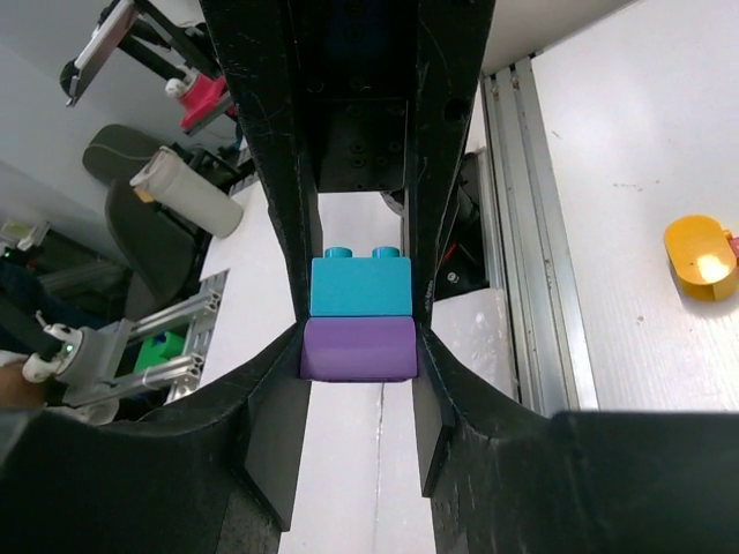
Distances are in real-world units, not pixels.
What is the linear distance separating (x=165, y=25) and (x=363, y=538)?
0.544 meters

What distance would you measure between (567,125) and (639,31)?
0.138m

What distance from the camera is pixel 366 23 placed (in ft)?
0.462

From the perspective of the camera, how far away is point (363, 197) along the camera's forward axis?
2.245 ft

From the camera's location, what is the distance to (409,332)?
13.7 cm

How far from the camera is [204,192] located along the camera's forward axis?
32.73 inches

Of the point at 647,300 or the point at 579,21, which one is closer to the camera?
the point at 647,300

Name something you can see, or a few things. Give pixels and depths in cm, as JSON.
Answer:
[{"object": "purple brick", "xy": [359, 351], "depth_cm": 13.4}]

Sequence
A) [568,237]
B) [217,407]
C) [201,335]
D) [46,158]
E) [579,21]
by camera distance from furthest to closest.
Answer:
[46,158]
[201,335]
[579,21]
[568,237]
[217,407]

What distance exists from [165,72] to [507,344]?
1.301 m

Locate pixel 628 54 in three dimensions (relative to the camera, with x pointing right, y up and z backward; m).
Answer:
(0.285, 0.251, -0.513)

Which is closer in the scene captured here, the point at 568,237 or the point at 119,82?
the point at 568,237

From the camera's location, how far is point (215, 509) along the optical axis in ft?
0.213

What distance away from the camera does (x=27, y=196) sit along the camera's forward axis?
2.361 meters

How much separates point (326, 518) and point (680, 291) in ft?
1.294

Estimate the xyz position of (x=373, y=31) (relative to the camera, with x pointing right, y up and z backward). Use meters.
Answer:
(-0.002, 0.077, -0.143)

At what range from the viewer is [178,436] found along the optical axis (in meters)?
0.053

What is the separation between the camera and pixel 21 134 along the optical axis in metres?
2.232
